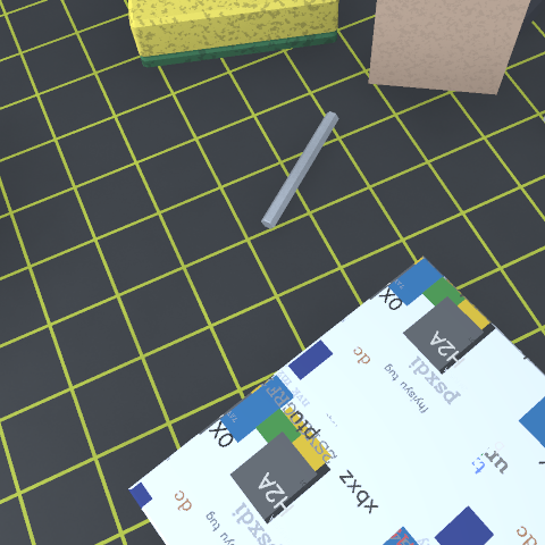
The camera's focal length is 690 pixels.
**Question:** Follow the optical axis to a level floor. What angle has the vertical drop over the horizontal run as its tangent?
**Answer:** 64 degrees

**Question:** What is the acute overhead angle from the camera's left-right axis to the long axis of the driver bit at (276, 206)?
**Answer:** 62 degrees

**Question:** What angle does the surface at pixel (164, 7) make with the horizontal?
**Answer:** 0 degrees

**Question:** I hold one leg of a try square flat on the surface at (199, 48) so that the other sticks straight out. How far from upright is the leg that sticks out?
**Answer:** 85 degrees

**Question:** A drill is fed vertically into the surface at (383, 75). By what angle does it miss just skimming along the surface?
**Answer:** 0 degrees

